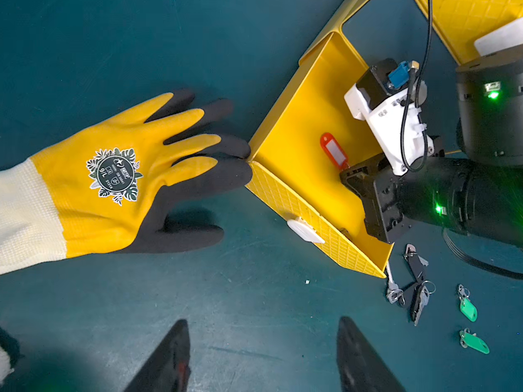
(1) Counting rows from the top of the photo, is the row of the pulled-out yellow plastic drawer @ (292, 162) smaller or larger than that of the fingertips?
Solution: Smaller
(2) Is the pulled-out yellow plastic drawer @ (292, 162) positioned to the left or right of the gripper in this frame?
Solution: Right
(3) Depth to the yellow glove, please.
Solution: 21.2 cm
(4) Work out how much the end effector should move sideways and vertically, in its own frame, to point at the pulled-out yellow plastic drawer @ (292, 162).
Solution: 3.3 cm right and 6.1 cm down
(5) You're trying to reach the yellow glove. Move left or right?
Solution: Left
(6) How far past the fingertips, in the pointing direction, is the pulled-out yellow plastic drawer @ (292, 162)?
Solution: 22.2 cm
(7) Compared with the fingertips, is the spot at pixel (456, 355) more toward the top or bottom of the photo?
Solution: Bottom
